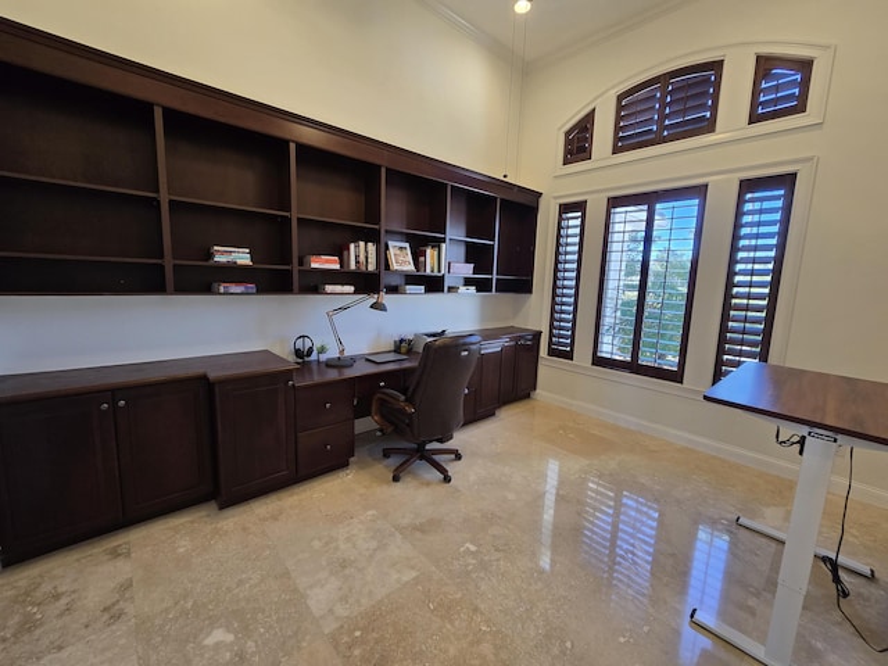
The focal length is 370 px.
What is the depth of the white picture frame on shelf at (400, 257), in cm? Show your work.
Opposite edges: (400, 241), (400, 271)
True size ≈ 27.7 cm
Size in pixels = 271 - 241 = 30 px
Distance = focal length × true size / size in pixels = 370 × 27.7 / 30 = 341.6 cm
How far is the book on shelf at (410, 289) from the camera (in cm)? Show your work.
Opposite edges: (398, 289), (425, 289)
True size ≈ 25.3 cm
Size in pixels = 425 - 398 = 27 px
Distance = focal length × true size / size in pixels = 370 × 25.3 / 27 = 346.7 cm
